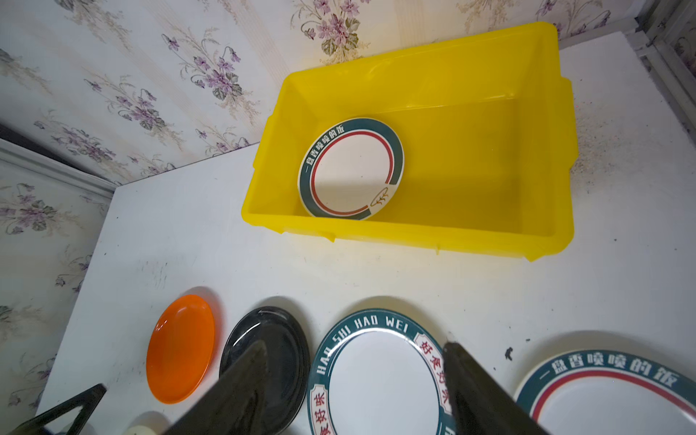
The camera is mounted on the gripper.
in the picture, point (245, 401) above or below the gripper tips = below
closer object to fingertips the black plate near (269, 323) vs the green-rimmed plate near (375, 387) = the green-rimmed plate
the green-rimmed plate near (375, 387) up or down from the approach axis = down
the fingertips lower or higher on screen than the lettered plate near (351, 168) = lower
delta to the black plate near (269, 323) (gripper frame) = 12 centimetres left, 21 centimetres down and 19 centimetres forward
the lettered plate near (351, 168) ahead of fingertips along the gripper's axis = 32 centimetres
